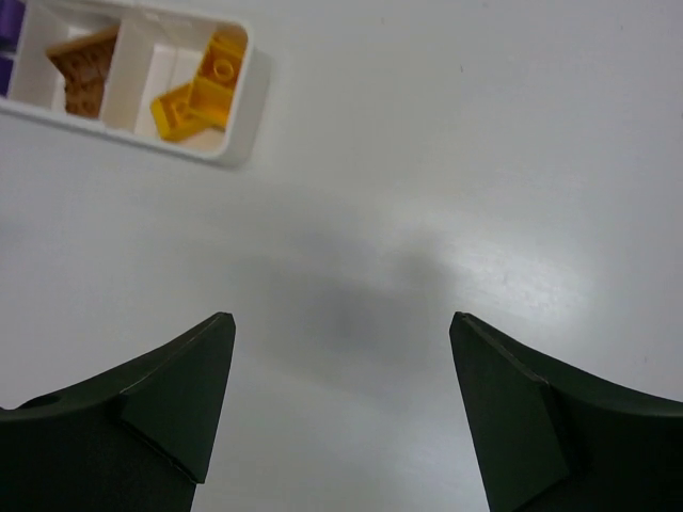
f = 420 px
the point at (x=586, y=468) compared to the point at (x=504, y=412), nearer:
the point at (x=586, y=468)
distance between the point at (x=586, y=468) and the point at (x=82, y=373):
415 millimeters
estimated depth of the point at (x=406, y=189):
324 millimeters
